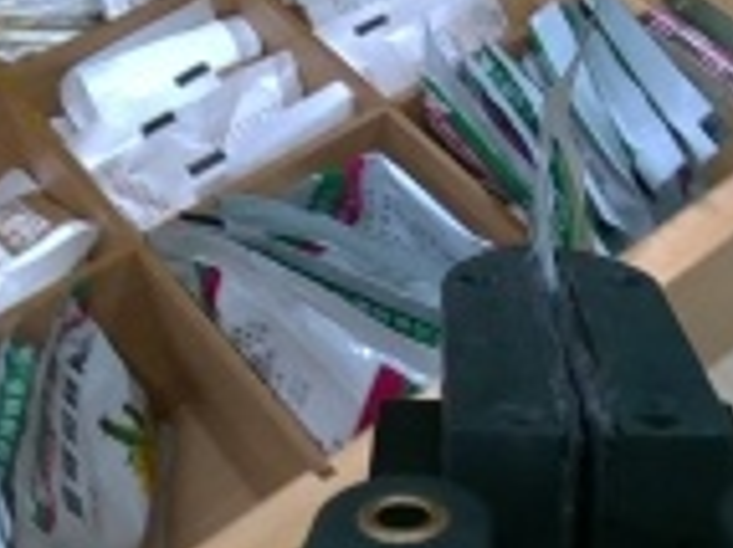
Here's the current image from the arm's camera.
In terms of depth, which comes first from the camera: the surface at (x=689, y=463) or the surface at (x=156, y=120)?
The surface at (x=689, y=463).

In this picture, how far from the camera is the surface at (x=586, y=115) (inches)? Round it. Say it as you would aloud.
Ten inches.

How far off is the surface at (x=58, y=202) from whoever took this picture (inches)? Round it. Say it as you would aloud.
Eleven inches.

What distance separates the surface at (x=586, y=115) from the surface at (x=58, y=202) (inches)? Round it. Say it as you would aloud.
Five inches.

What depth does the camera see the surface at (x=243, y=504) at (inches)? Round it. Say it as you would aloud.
Eleven inches.

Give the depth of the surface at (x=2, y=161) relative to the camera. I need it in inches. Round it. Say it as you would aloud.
Twelve inches.

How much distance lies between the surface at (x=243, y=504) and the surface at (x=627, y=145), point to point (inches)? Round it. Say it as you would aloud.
Five inches.

